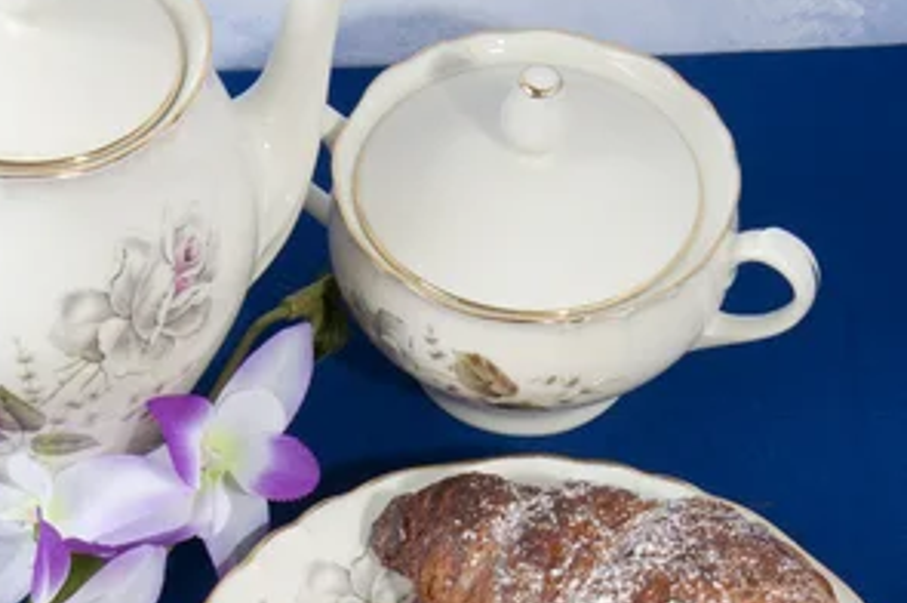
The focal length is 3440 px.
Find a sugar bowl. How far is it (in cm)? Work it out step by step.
Pixel: (545, 229)
Edge pixels: (318, 192), (816, 284)
Apparent size = √((816 - 318)² + (284 - 192)²) = 506 px
Actual size ≈ 13.0 cm
Distance from the camera = focal length · actual size / apparent size = 3440 · 13.0 / 506 = 88.4 cm
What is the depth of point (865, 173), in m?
1.01
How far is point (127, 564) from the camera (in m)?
0.86
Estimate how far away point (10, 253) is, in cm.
80.8
